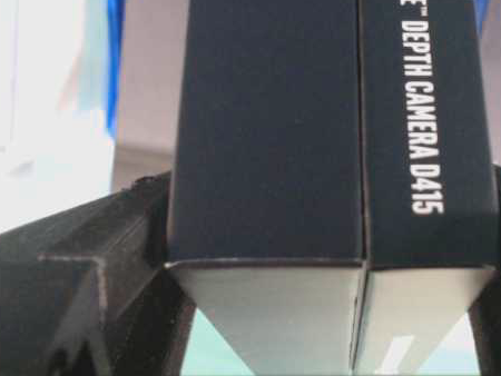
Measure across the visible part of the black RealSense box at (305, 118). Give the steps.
Physical size ≈ 4.3 cm
Opposite edges: (179, 118), (484, 118)
Apparent size = 484 - 179 = 305 px
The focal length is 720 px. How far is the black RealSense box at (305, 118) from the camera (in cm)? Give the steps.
Depth = focal length * physical size / apparent size = 720 * 4.3 / 305 = 10.2 cm
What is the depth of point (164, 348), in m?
0.118
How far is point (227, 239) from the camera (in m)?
0.092
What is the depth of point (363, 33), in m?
0.108
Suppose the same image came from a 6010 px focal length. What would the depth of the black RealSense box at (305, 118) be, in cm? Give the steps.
Depth = focal length * physical size / apparent size = 6010 * 4.3 / 305 = 84.7 cm
